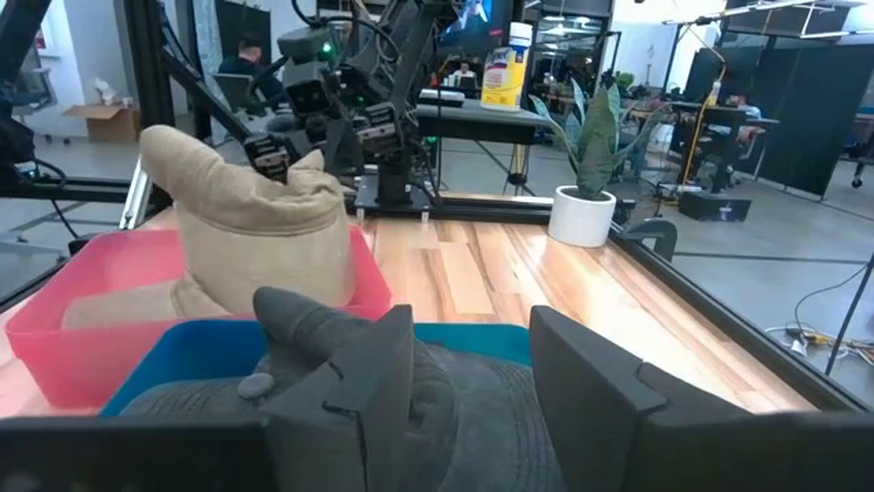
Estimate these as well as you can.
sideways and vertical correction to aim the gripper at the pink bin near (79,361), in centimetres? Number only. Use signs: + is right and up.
(-25.8, -12.5)
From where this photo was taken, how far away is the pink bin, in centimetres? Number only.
30.5
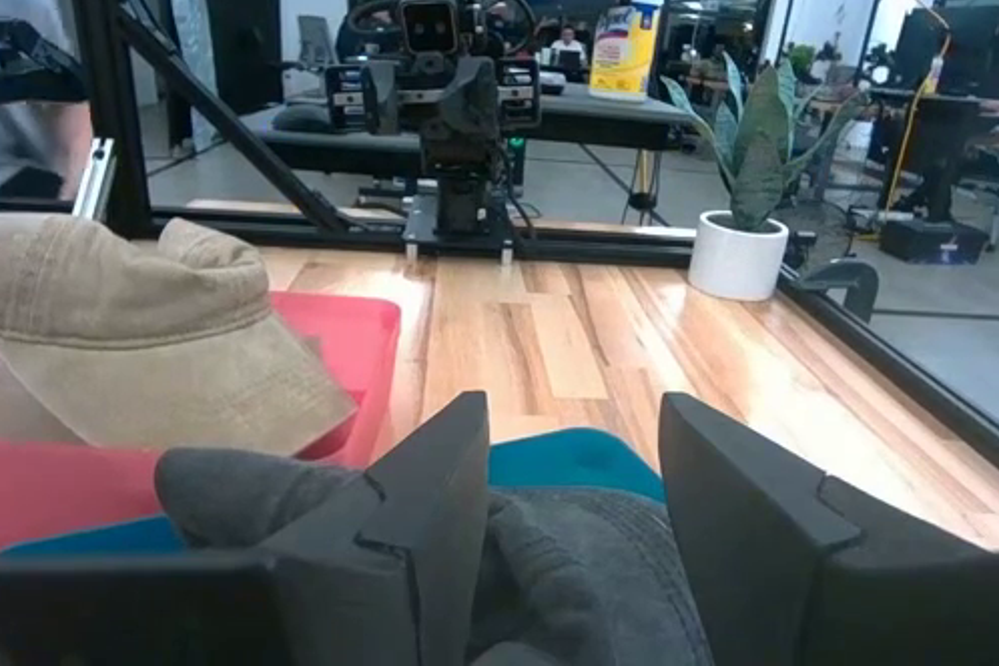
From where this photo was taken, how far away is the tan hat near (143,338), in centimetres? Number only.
31.3
